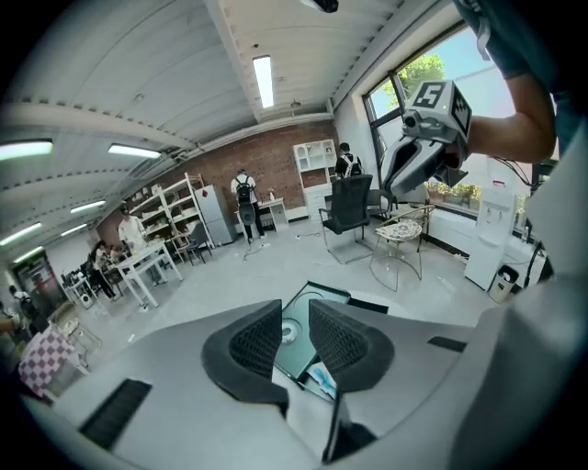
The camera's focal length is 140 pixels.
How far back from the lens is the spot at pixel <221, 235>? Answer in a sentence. The range from the camera to the spot at pixel <221, 235> is 12.5 ft.
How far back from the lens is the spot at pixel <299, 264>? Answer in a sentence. The range from the camera to the spot at pixel <299, 264> is 7.0 ft.
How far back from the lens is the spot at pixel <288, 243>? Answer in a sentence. The range from the camera to the spot at pixel <288, 243> is 9.8 ft.
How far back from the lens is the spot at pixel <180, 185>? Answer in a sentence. The range from the camera to the spot at pixel <180, 185> is 11.0 ft.
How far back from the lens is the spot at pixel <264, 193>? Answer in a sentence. The range from the camera to the spot at pixel <264, 193> is 13.9 ft.
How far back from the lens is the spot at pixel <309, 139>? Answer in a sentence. The range from the camera to the spot at pixel <309, 139> is 12.4 ft.
